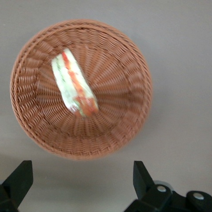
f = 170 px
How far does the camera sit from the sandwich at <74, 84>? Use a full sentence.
From the viewpoint of this photo, the sandwich at <74, 84> is 29.5 cm away.

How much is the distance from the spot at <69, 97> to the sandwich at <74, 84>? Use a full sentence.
Between the spot at <69, 97> and the sandwich at <74, 84>, the distance is 2.9 cm.

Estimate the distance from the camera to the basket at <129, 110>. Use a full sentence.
The basket at <129, 110> is at a depth of 39.9 cm.

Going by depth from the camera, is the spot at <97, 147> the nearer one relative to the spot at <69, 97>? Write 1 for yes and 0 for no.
0

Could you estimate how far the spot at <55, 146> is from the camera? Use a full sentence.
The spot at <55, 146> sits 38.2 cm from the camera.

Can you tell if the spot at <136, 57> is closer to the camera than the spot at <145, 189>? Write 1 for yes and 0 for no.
0

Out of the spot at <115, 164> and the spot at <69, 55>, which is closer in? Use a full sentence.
Of the spot at <115, 164> and the spot at <69, 55>, the shallower in depth is the spot at <69, 55>.

